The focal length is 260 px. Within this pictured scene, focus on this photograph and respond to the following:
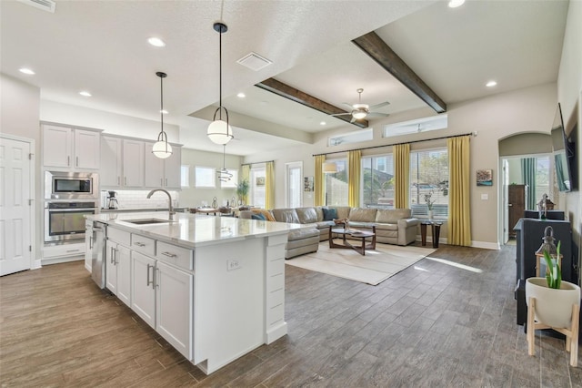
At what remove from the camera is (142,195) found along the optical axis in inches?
244

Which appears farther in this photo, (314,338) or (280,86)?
(280,86)

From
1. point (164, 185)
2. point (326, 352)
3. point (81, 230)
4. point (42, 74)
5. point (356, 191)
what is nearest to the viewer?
point (326, 352)

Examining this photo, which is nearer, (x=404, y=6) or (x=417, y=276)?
(x=404, y=6)

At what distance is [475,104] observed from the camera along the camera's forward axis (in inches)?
239

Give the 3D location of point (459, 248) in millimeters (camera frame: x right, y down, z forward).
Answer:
(3832, 1229, 5938)

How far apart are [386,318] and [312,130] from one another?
7.19 m

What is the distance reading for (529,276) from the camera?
9.18 feet

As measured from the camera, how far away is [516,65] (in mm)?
4449

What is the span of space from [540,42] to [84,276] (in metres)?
7.58

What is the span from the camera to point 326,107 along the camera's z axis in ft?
20.7

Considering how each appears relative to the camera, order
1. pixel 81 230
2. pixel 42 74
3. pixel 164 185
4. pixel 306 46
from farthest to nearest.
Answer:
pixel 164 185 > pixel 81 230 > pixel 42 74 > pixel 306 46

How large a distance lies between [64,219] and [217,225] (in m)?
4.05

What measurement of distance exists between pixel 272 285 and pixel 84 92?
493 cm

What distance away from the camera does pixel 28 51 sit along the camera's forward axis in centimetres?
329

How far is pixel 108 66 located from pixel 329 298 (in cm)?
427

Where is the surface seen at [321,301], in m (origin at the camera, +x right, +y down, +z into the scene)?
(0.35, 1.24, 3.04)

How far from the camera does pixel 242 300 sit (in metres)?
2.01

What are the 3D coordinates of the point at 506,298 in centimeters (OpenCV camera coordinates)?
(255, 123, 310)

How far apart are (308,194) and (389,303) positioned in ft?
21.7

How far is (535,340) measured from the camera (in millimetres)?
2230

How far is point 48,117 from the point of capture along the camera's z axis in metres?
5.05

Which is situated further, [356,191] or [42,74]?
[356,191]
